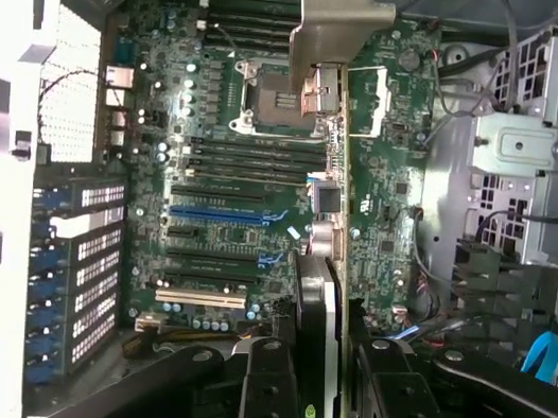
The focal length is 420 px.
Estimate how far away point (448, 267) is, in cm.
42.7
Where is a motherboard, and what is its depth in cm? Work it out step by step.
Position in the image: (226, 156)
Endpoints: (118, 158), (422, 180)
Size in pixels = √((422 - 118)² + (180 - 158)²) = 305 px
Actual size ≈ 29.3 cm
Distance from the camera = focal length × actual size / size in pixels = 420 × 29.3 / 305 = 40.3 cm
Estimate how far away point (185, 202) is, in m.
0.402
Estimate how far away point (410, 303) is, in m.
0.416
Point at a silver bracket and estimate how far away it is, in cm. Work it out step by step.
Position in the image: (511, 145)
Endpoints: (522, 176), (529, 116)
Size in pixels = √((529 - 522)² + (176 - 116)²) = 60 px
Actual size ≈ 4.8 cm
Distance from the camera = focal length × actual size / size in pixels = 420 × 4.8 / 60 = 33.6 cm
